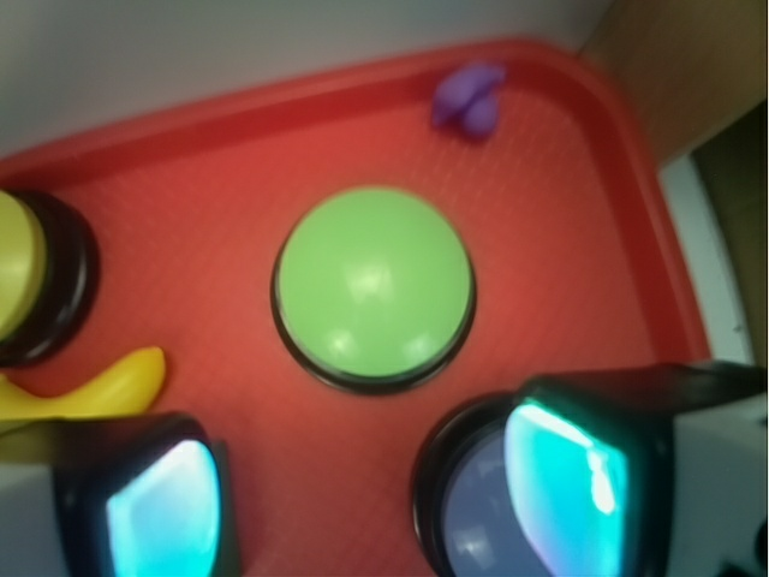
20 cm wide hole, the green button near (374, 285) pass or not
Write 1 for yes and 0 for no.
1
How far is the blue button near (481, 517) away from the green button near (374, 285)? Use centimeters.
8.9 cm
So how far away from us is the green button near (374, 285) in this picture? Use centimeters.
14.2 cm
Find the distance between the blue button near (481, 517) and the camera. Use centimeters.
13.4 cm
